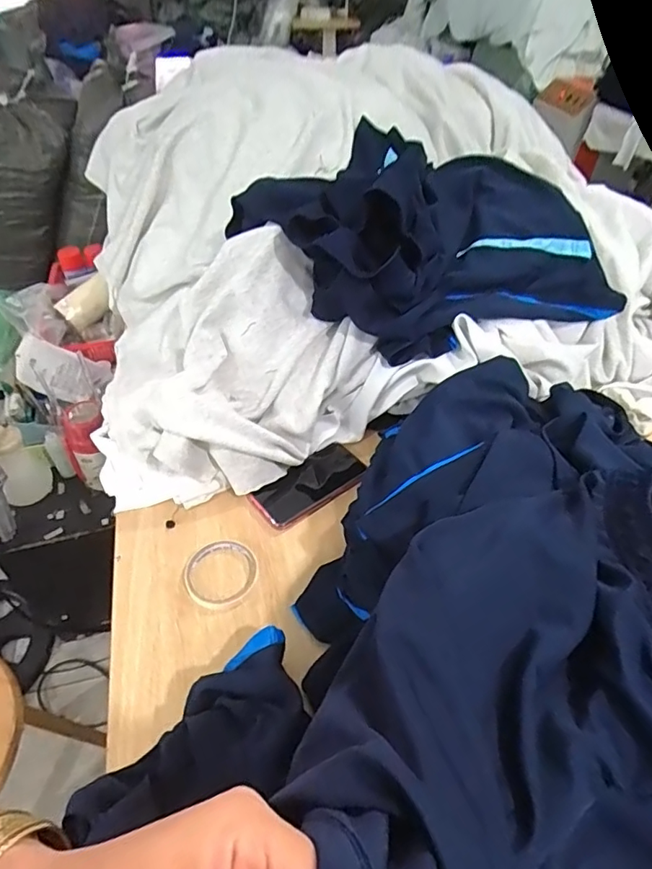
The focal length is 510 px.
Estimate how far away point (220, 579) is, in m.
0.61
